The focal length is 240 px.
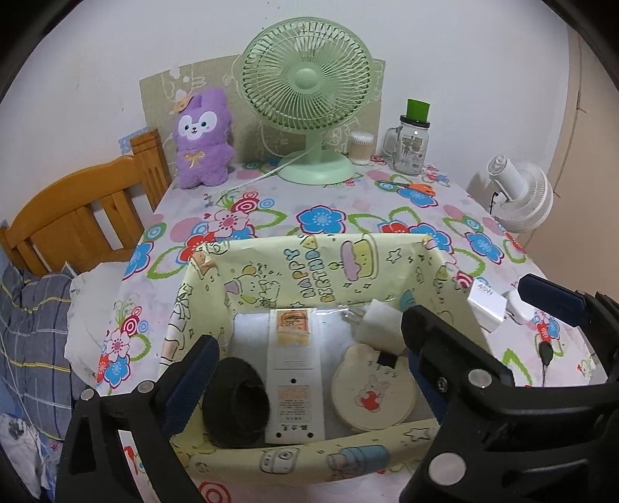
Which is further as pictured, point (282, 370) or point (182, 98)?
point (182, 98)

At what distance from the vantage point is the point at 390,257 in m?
0.192

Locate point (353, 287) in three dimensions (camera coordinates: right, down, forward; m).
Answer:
(0.037, 0.015, 0.210)

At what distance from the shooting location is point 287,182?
1.488 feet

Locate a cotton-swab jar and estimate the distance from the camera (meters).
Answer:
[362,149], 0.506 meters

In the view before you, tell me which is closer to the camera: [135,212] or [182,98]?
[182,98]

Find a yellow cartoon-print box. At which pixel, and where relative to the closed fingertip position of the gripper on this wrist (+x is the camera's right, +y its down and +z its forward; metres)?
(321, 267), offset (0.008, -0.037, 0.063)

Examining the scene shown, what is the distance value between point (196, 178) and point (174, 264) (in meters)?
0.237

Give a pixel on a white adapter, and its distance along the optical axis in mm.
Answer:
(381,321), 186 mm

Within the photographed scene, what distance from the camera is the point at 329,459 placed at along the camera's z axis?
0.255 ft

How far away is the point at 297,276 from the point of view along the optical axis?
0.638ft

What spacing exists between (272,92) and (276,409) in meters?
0.400

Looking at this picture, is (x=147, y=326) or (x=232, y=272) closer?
(x=232, y=272)

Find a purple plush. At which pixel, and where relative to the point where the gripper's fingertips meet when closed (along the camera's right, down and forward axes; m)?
(203,139), offset (-0.216, -0.296, 0.258)

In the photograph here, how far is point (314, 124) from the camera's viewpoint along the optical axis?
343 millimetres

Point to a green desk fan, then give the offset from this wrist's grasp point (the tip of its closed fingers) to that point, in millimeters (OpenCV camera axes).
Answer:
[310,97], offset (-3, -296, 160)

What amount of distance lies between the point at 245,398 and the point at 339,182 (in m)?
0.421

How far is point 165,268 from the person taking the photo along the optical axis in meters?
0.288

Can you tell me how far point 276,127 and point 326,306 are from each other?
1.038ft

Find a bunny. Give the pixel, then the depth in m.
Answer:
(373, 395), 0.167 m

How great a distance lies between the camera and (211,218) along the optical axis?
0.367m

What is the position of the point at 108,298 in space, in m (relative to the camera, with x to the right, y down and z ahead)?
(-0.364, 0.051, 0.306)

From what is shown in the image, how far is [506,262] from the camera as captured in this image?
30.6cm
